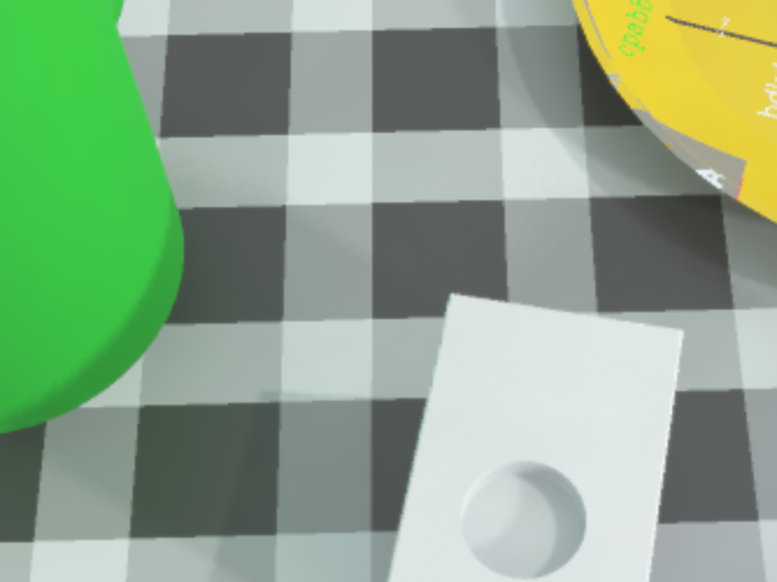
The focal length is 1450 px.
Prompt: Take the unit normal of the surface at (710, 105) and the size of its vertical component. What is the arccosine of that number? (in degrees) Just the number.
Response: 21

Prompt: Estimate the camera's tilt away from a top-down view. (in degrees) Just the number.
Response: 30

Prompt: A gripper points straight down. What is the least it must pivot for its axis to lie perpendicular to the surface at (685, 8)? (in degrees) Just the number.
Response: 0

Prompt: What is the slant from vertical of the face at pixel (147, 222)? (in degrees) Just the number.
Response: 1

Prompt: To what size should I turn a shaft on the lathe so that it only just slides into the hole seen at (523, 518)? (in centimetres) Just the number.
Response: 2.3

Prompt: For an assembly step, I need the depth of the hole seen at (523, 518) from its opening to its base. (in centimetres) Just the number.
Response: 0.6

